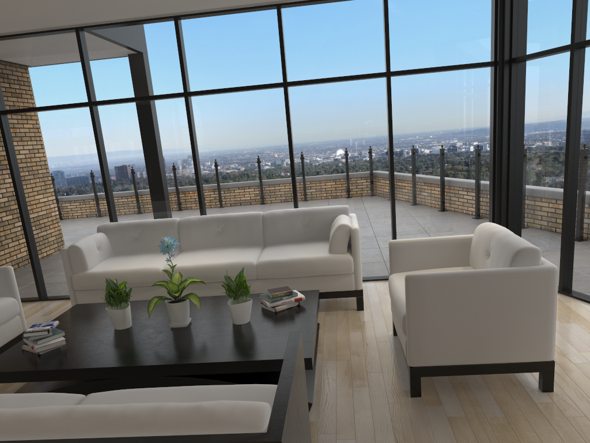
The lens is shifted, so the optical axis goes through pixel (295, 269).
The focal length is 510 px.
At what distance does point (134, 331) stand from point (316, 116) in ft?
9.15

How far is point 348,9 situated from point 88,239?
3.24 metres

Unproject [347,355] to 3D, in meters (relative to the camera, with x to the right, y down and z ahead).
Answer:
(0.37, 0.61, 3.64)

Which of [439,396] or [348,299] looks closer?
[439,396]

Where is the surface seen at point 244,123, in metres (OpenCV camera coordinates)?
(-0.51, -1.47, 5.08)

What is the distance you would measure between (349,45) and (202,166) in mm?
1858

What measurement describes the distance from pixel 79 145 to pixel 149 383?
10.9ft

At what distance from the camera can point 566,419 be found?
2.66 m

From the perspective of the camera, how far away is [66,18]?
4566 millimetres

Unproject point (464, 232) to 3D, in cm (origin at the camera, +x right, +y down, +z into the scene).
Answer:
(173, -38, 520)

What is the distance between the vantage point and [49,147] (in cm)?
530

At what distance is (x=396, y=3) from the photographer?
4.69 m

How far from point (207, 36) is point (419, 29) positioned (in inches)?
78.8

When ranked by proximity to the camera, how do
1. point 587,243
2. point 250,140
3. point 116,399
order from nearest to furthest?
point 116,399, point 587,243, point 250,140

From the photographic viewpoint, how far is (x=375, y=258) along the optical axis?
5.34 m

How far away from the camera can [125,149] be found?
5.25 meters

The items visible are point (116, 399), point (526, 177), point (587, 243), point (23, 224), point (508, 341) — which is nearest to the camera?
point (116, 399)

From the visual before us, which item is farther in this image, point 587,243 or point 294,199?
point 294,199

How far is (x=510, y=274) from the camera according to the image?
2762 mm

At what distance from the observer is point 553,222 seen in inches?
177

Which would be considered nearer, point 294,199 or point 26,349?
point 26,349

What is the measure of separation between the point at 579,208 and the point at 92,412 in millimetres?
4106

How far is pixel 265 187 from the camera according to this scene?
5234mm
